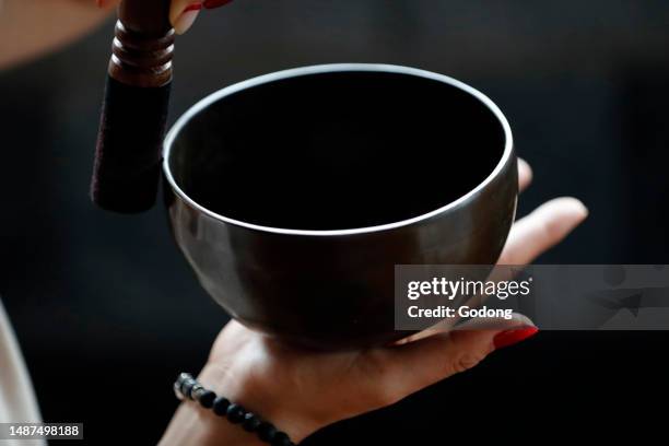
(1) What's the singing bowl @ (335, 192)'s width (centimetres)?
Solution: 14.0
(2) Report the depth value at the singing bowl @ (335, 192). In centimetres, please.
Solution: 63.1
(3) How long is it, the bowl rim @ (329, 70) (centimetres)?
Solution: 13.5
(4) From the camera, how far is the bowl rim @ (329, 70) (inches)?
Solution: 23.4
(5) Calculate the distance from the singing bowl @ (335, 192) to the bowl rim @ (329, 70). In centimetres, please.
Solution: 6.2
